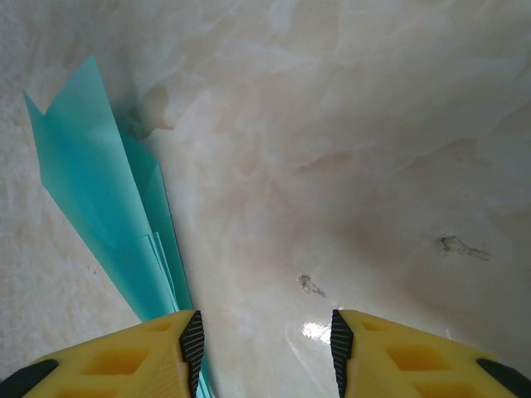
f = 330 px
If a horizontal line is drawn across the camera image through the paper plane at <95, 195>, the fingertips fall below it.
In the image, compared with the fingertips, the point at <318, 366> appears lower.
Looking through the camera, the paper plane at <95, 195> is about 7.1 in away.
